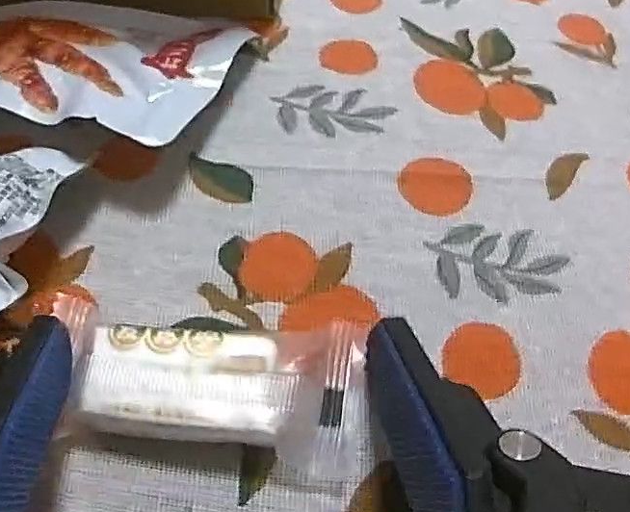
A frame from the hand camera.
Q: Give the depth of the spot at (79, 241) relative to the camera.
A: Approx. 149mm.
Q: How far from the camera would you say the spot at (310, 32) is?
A: Approx. 204mm.
Q: whats closer to the camera the spot at (454, 275) or the spot at (155, 345)
A: The spot at (155, 345).
Q: Please verify whether the lens is less than 350mm from the spot at (515, 249). Write 1 for yes and 0 for no.
A: 1
Q: how far between the spot at (155, 345) and the spot at (310, 32)
A: Approx. 135mm.
Q: What is the distance between the spot at (181, 182) and the spot at (515, 249), measured point to point?
A: Approx. 93mm.
Q: Give the depth of the spot at (355, 443) relative to the camera.
A: Approx. 121mm.
Q: Distance of the spot at (181, 182) from the lens?
A: Approx. 162mm.
